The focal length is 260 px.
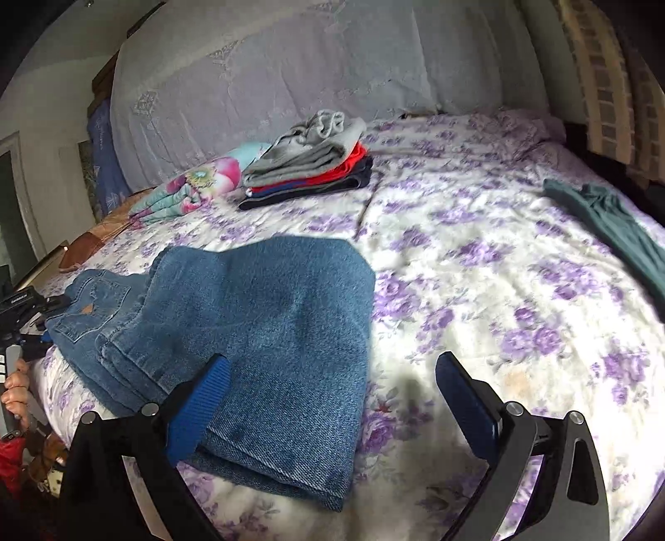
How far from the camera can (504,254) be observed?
18.7cm

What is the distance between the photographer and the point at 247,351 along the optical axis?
0.121 metres

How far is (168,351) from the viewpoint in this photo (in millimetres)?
130

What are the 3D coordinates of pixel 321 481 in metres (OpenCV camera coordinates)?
(-0.005, 0.074, 0.075)

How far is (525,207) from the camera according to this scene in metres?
0.268

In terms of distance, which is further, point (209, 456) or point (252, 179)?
point (252, 179)

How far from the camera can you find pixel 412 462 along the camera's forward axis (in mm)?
83

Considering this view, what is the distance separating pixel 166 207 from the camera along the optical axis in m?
0.614

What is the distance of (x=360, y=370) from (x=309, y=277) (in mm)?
62

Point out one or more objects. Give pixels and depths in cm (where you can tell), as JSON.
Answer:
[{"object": "floral bedspread", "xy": [478, 291], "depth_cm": 15.9}, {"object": "dark green garment", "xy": [611, 233]}]

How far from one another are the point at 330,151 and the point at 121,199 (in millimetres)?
1509

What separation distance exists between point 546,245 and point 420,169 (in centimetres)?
38.8

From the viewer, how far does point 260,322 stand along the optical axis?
0.134m

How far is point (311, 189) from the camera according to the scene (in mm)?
463

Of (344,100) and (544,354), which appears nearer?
(544,354)

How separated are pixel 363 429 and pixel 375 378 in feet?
0.098

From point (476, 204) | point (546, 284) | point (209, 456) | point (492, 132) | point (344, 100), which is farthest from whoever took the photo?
point (344, 100)

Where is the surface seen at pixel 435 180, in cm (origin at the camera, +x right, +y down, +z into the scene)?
(18.4, -18.8, 41.4)
